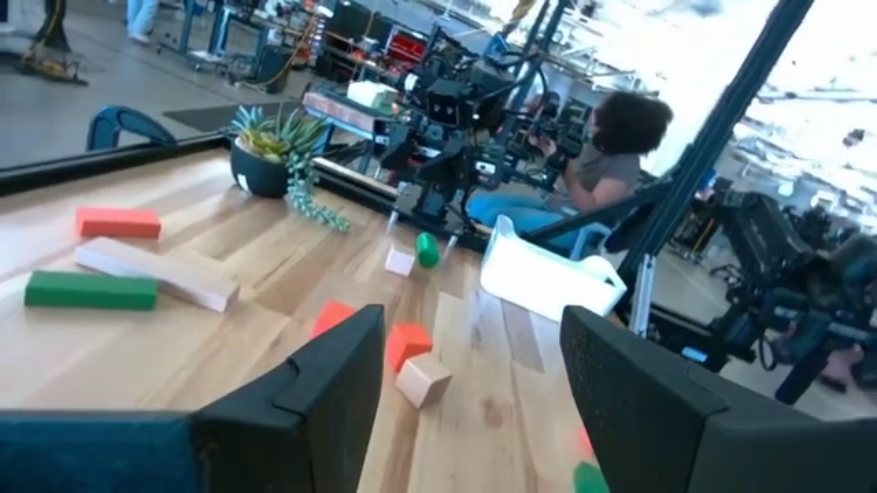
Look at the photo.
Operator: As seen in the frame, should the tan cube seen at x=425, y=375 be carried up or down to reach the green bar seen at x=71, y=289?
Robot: up
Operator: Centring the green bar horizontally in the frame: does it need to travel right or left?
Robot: right
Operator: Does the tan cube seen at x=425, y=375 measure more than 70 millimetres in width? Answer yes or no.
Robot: no
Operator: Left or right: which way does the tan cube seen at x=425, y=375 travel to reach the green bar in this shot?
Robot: left
